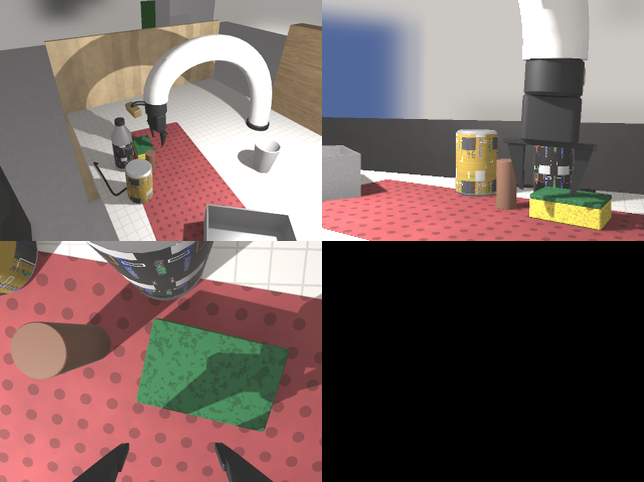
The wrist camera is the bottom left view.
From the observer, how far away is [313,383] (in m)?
0.174

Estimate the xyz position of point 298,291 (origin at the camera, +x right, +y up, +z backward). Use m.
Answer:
(0.108, 0.056, -0.166)

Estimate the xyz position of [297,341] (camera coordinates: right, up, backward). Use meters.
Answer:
(0.111, 0.016, -0.171)

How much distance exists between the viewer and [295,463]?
0.185 metres

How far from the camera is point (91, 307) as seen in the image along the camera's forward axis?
0.602ft

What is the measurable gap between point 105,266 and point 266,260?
12.6cm

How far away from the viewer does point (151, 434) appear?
0.638ft

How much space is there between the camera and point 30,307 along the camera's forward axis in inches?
7.42

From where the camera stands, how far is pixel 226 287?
170mm

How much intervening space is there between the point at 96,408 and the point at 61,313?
0.281 ft

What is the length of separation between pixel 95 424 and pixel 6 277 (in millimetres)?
132

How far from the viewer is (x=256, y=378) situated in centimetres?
14.6

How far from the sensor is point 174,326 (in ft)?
0.482

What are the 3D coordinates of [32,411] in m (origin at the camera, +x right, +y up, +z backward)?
(-0.114, -0.045, -0.202)

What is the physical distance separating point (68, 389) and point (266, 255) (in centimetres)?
19.6

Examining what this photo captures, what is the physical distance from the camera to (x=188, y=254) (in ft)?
0.267
